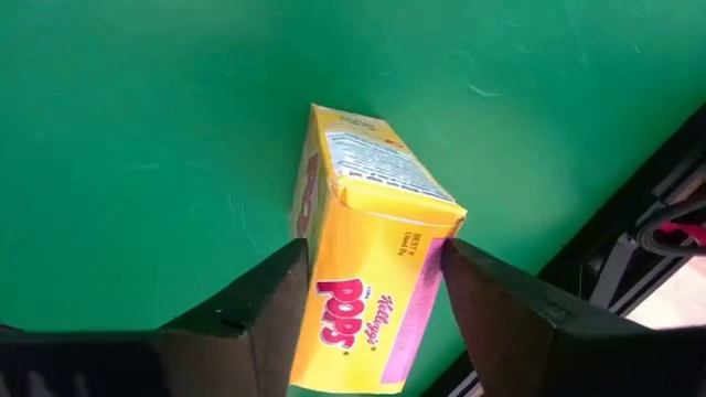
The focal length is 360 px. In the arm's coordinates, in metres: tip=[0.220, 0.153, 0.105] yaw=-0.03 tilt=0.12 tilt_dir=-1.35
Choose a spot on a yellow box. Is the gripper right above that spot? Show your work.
Yellow box: at (370, 259)
Going straight down, the gripper lands at: (383, 257)
Error right in the image ≈ -0.005 m
Error up in the image ≈ 0.008 m
Image right, in the arm's axes = (cos(yaw), sin(yaw)) = (cos(-0.03), sin(-0.03)) = (1.000, -0.030)
Image up, in the arm's axes = (-sin(yaw), cos(yaw)) = (0.030, 1.000)
Move = error right × image right + error up × image up = -0.005 × (1.000, -0.030) + 0.008 × (0.030, 1.000) = (-0.005, 0.008) m
New position = tip + move = (0.220, 0.153) + (-0.005, 0.008) = (0.215, 0.161) m
Distance to move = √((-0.005)² + 0.008²) = 0.009 m
Lined up (within 0.02 m)? 0.009 < 0.02, so yes
